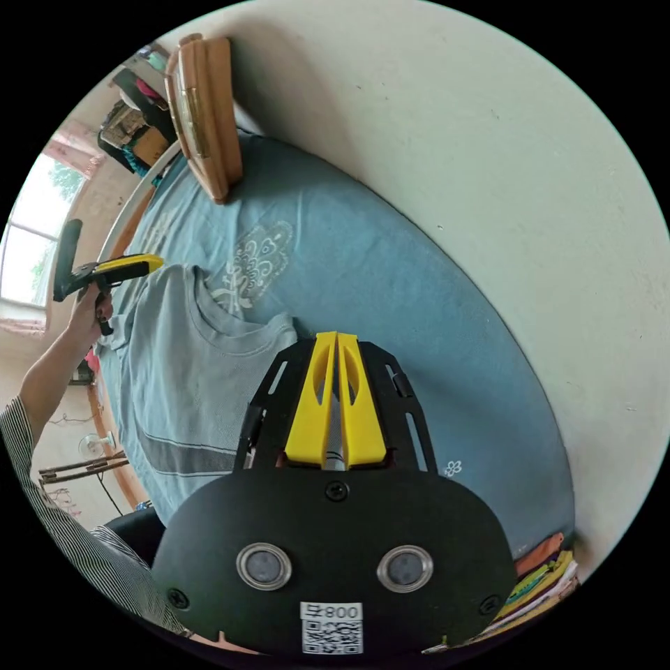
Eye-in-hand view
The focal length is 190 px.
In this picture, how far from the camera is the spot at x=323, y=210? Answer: 25.3 cm
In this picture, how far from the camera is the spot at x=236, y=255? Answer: 28.6 cm
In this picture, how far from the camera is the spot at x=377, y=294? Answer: 22.9 cm
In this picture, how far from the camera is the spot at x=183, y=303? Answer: 30.8 cm
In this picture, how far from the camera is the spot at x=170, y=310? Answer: 31.4 cm
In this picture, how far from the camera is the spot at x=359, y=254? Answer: 23.7 cm
